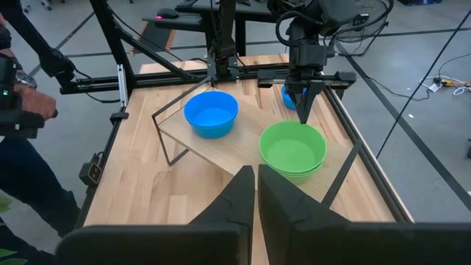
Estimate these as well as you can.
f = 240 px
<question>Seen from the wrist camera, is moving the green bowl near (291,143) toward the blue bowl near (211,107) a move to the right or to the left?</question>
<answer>left</answer>
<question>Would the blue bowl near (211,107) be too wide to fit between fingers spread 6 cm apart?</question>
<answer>yes</answer>
